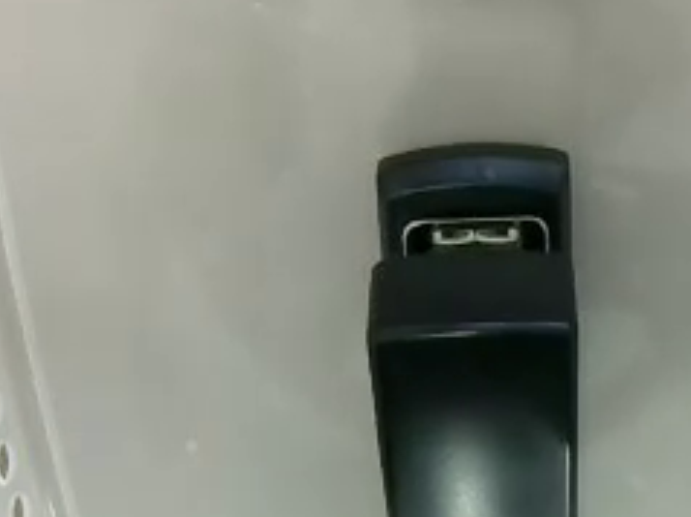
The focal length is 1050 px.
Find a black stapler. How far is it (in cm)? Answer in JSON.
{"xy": [477, 474], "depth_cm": 14.7}
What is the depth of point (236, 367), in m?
0.19
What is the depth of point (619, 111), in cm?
17.5
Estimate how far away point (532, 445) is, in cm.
14.5
